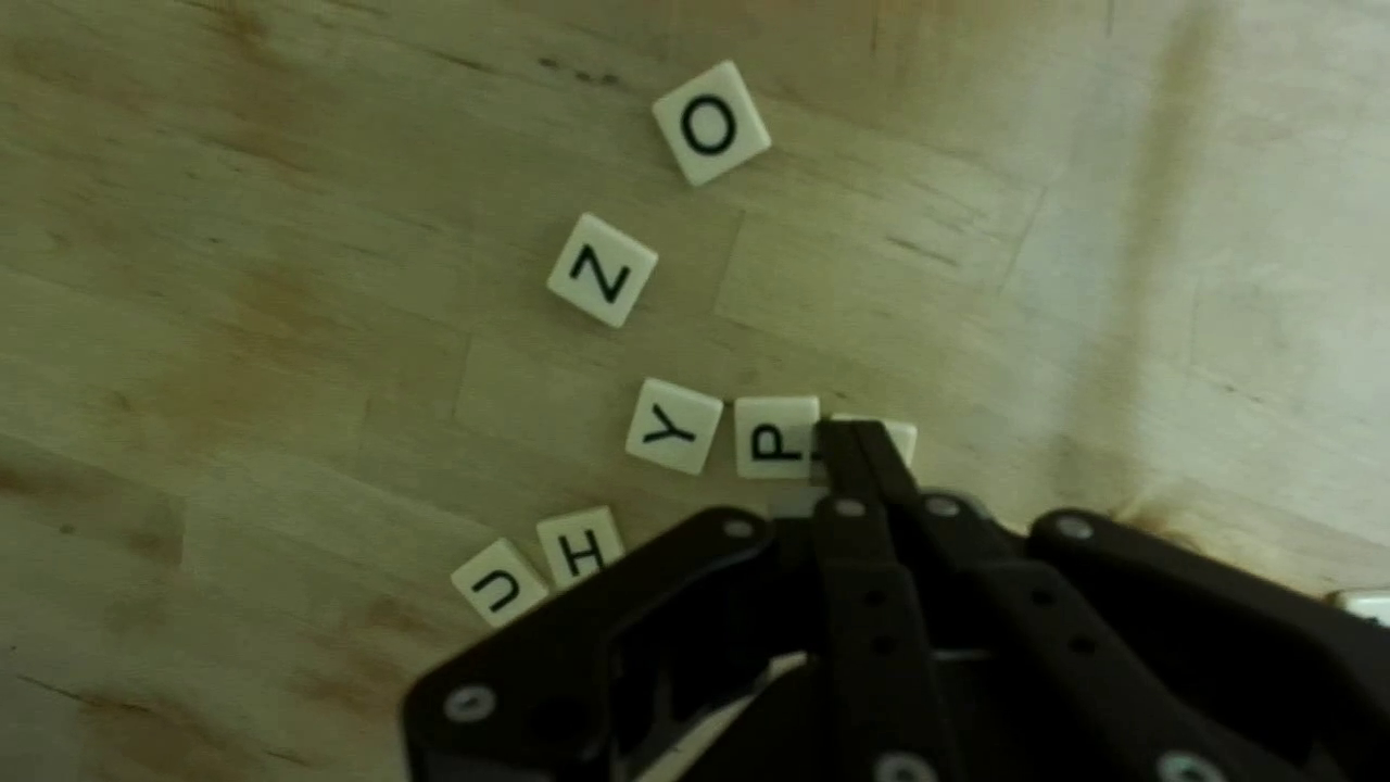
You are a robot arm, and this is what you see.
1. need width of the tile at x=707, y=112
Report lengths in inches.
I'd put it at 0.7 in.
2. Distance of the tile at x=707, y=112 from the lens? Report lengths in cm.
Looks like 16.2 cm.
